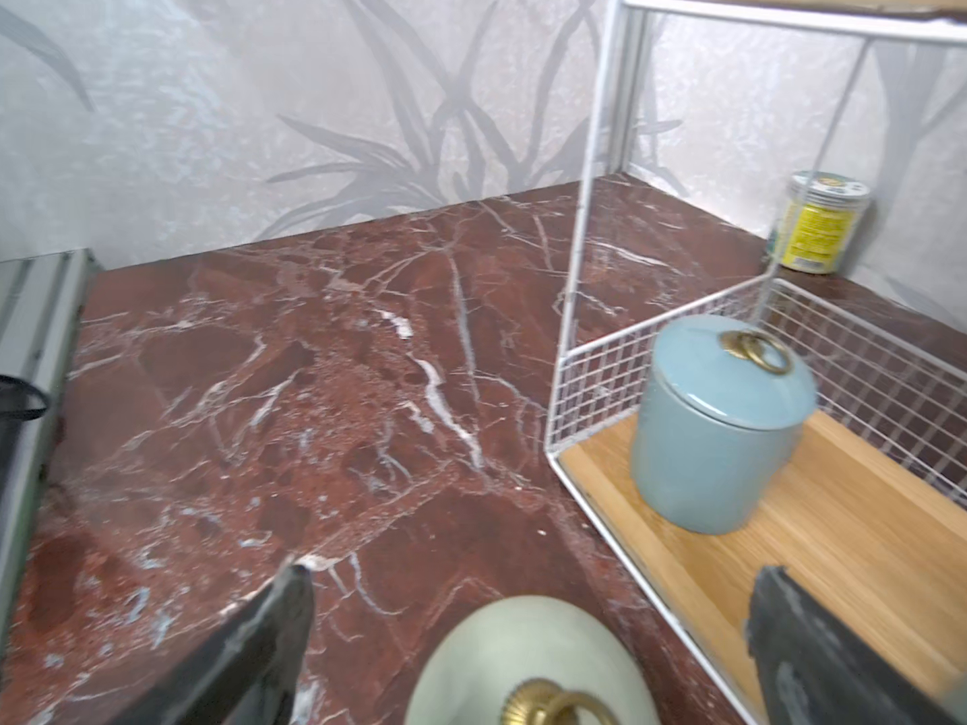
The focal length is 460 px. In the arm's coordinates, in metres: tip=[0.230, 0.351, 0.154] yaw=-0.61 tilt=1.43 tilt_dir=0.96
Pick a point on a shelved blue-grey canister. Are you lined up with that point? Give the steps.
Shelved blue-grey canister: pixel (729, 401)
Going straight down, the gripper lands at: (523, 697)
Offset right in the image ≈ 0.093 m
Offset up in the image ≈ 0.105 m
Image right, in the arm's axes = (cos(yaw), sin(yaw)) = (cos(-0.61), sin(-0.61)) = (0.820, -0.573)
Image up, in the arm's axes = (-sin(yaw), cos(yaw)) = (0.573, 0.820)
Move = offset right * image right + offset up * image up = 0.093 * (0.820, -0.573) + 0.105 * (0.573, 0.820) = (0.136, 0.033) m
Goal = tip + move = (0.230, 0.351) + (0.136, 0.033) = (0.366, 0.384) m
Distance to move = sqrt(0.136^2 + 0.033^2) = 0.140 m
Lined up (within 0.02 m)? 0.140 >= 0.02, so no
